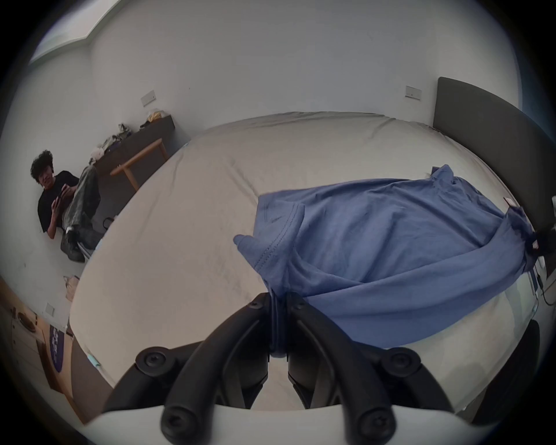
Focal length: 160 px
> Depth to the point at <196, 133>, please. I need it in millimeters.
It's roughly 1163mm from the lens.
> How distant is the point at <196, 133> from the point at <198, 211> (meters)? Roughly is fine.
My estimate is 1.18m.
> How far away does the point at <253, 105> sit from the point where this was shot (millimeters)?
1009mm.
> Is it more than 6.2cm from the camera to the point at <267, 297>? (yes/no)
yes
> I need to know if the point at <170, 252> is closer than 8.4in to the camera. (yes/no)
no
